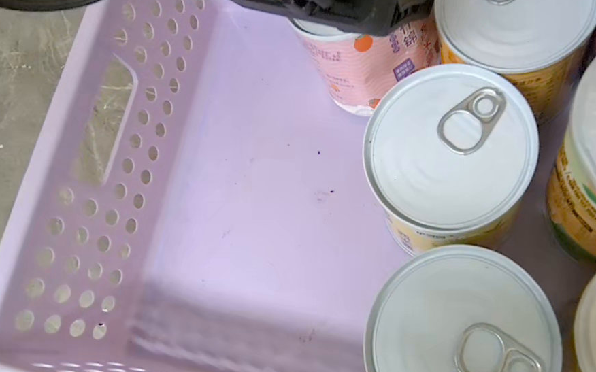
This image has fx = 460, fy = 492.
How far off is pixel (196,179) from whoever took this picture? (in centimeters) 31.6
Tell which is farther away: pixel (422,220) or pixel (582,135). pixel (422,220)
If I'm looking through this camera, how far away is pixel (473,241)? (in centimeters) 19.6
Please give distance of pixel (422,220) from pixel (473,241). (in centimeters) 2.6
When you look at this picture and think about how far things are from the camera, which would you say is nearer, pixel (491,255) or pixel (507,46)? pixel (491,255)
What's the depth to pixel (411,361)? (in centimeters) 17.4
